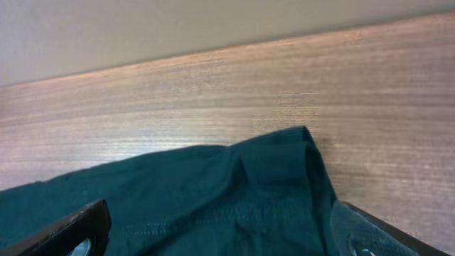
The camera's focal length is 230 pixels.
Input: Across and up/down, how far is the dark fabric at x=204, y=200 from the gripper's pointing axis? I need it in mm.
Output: left by 19 mm and down by 76 mm
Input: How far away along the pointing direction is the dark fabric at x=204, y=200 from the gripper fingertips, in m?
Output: approx. 0.091 m
